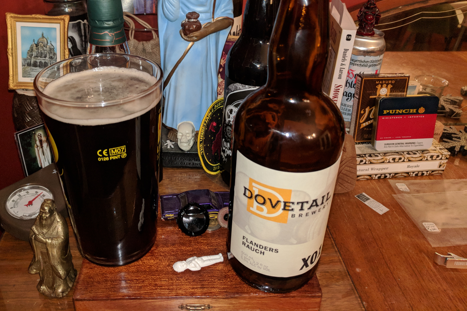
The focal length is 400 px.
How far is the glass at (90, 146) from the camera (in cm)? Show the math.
Edges: (86, 54), (137, 259)
True size ≈ 16.5 cm
Size in pixels = √((137 − 86)² + (259 − 54)²) = 211 px
Depth = focal length × true size / size in pixels = 400 × 16.5 / 211 = 31.3 cm
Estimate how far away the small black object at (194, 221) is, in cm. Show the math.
Edges: (192, 202), (193, 236)
True size ≈ 3.0 cm
Size in pixels = √((193 − 192)² + (236 − 202)²) = 34 px
Depth = focal length × true size / size in pixels = 400 × 3.0 / 34 = 35.3 cm
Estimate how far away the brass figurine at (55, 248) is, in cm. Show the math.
Edges: (44, 199), (63, 296)
True size ≈ 8.8 cm
Size in pixels = √((63 − 44)² + (296 − 199)²) = 99 px
Depth = focal length × true size / size in pixels = 400 × 8.8 / 99 = 35.6 cm
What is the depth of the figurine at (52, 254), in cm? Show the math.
Edges: (44, 200), (62, 296)
True size ≈ 8.8 cm
Size in pixels = √((62 − 44)² + (296 − 200)²) = 98 px
Depth = focal length × true size / size in pixels = 400 × 8.8 / 98 = 35.9 cm
